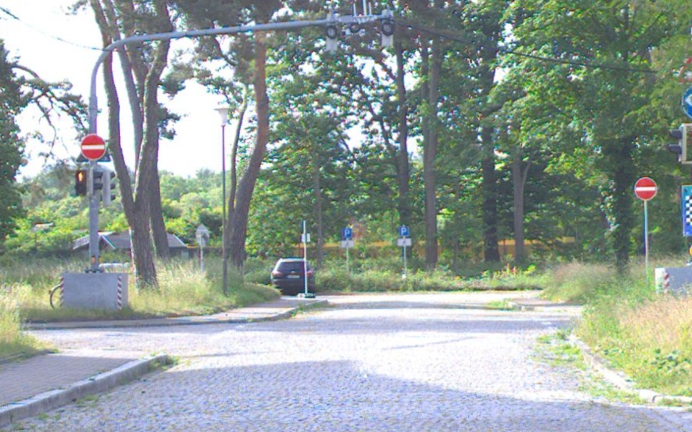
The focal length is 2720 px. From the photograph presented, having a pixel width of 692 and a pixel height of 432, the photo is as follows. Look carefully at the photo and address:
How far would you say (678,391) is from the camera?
28.4 metres

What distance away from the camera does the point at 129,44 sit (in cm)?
7041

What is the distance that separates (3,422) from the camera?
23.6 m

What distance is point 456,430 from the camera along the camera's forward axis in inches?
876

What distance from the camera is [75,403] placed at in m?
27.7

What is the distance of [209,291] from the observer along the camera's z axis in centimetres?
6949

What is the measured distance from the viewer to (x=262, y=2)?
2597 inches

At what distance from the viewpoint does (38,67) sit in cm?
6464
